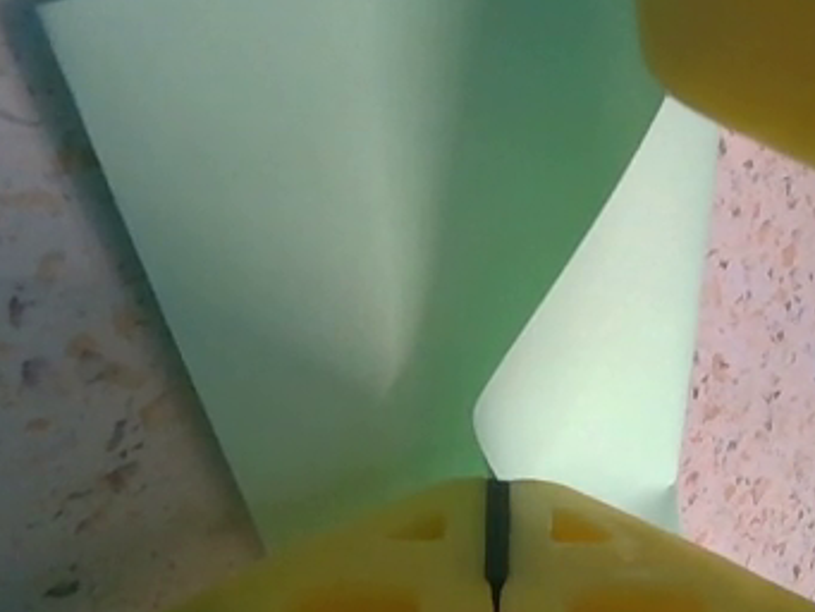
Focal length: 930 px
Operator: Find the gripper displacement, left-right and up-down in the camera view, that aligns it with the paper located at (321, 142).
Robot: 2 centimeters to the left, 4 centimeters up
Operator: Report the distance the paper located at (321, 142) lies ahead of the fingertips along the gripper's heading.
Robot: 1 centimeter
